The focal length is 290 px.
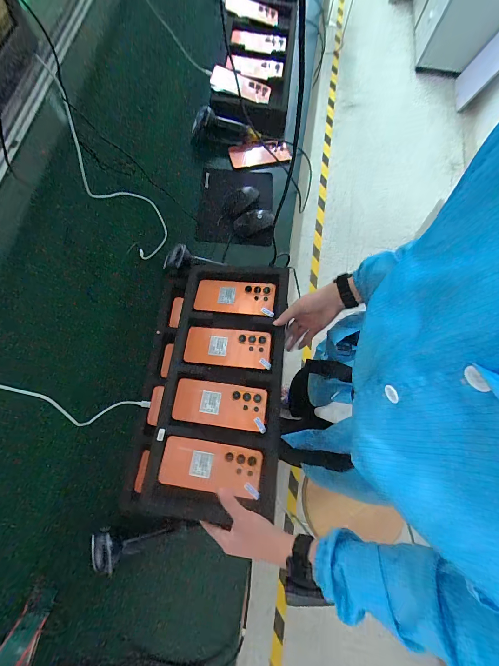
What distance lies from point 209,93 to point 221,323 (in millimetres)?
638

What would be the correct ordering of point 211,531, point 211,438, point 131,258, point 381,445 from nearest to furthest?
point 381,445
point 211,531
point 211,438
point 131,258

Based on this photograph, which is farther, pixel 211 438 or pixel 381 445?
pixel 211 438

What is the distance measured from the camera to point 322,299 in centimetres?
55.7

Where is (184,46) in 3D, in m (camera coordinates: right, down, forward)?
(-0.163, -0.715, 0.745)

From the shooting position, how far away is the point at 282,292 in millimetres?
650

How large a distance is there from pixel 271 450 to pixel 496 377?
38.2 cm

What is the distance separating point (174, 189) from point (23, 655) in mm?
904

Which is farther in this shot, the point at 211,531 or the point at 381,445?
the point at 211,531

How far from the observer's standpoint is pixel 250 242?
0.77 metres

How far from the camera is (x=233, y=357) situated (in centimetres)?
57.8

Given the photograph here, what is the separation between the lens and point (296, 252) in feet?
5.11

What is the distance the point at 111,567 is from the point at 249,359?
0.41 metres

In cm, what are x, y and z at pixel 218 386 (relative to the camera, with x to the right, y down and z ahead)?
(-6.0, 10.3, 55.2)

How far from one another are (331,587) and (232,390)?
310 mm

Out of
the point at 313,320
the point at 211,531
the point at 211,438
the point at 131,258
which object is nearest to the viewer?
the point at 211,531

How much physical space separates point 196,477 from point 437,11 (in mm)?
2891

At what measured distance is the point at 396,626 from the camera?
0.33 m

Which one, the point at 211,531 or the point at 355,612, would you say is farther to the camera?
the point at 211,531

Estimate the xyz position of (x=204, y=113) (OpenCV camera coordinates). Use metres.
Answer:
(-0.119, -0.576, 0.780)

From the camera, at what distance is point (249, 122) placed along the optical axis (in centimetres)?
80.8

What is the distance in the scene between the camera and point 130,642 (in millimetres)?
483

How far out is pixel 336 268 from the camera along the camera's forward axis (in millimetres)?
1557
